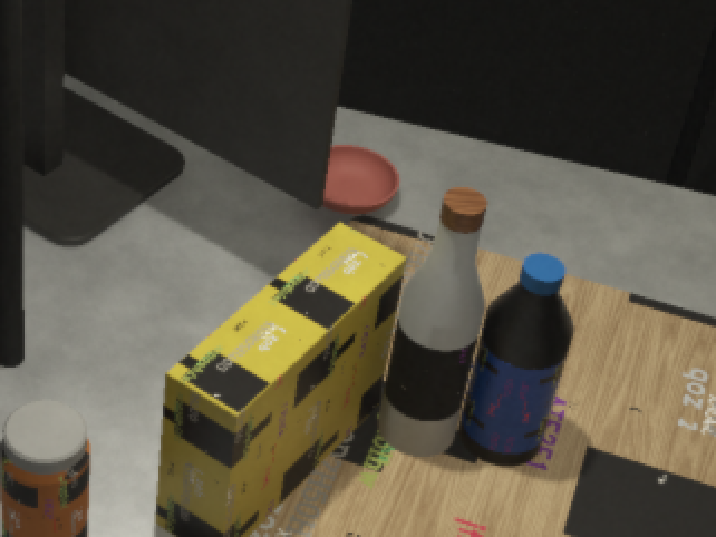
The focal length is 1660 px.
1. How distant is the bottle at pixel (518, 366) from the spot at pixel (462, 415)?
0.10m
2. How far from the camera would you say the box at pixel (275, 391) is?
1.12m
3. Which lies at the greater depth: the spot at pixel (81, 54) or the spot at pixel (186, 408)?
the spot at pixel (81, 54)
